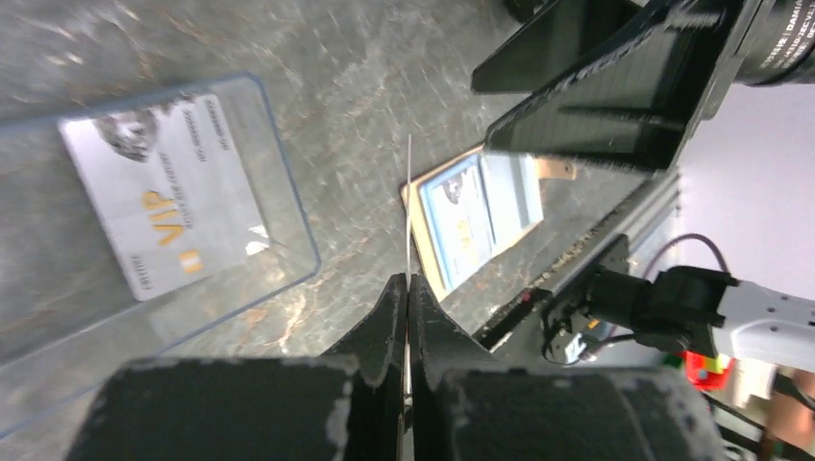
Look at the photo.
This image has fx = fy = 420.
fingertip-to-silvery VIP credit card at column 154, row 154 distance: 14.6cm
